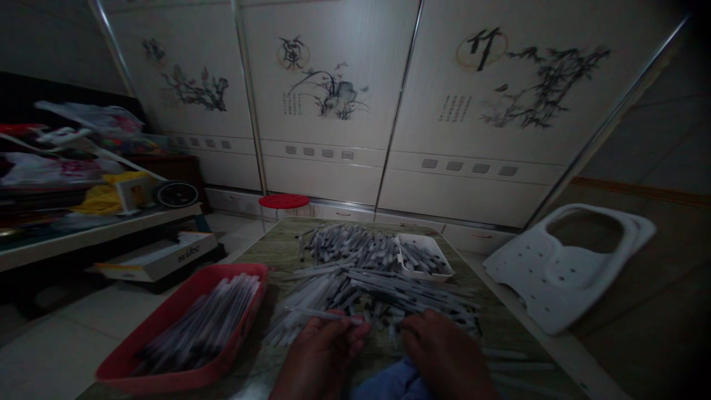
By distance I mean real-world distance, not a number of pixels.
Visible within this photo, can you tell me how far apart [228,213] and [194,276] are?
181.6 cm

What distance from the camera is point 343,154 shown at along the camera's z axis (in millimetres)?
1255

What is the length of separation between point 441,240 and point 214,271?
71.8 centimetres

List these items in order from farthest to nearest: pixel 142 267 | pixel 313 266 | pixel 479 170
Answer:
pixel 479 170
pixel 142 267
pixel 313 266

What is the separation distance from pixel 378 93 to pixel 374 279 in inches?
48.83

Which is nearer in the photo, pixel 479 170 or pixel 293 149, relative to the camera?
pixel 479 170

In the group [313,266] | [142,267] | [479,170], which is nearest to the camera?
[313,266]

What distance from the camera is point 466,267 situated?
0.54 m

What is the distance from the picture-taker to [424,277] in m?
0.41

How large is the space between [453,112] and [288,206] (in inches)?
48.34

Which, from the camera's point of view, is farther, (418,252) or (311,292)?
(418,252)

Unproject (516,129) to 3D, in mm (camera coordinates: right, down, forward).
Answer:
(841, -532, 936)

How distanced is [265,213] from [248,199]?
0.26 m

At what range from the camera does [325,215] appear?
150.8 centimetres

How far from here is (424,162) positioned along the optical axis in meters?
1.14

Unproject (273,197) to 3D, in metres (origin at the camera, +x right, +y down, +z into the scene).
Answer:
(-0.617, -0.077, 1.303)

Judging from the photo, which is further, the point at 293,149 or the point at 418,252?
the point at 293,149

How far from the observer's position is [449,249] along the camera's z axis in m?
0.64

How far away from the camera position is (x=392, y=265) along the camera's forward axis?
492mm

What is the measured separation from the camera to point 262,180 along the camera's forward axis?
1.54 m

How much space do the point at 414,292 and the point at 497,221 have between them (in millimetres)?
1183

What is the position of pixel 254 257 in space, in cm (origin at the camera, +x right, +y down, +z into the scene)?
(-29.6, 20.1, 51.1)

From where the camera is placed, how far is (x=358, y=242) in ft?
1.87
